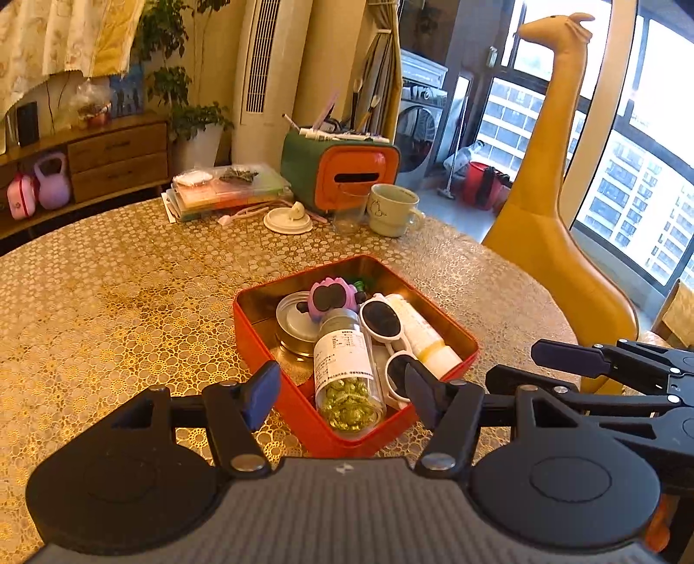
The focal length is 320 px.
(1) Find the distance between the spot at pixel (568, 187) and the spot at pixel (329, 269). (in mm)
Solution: 1086 millimetres
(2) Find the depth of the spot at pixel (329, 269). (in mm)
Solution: 374 millimetres
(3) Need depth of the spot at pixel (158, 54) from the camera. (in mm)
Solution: 1114 millimetres
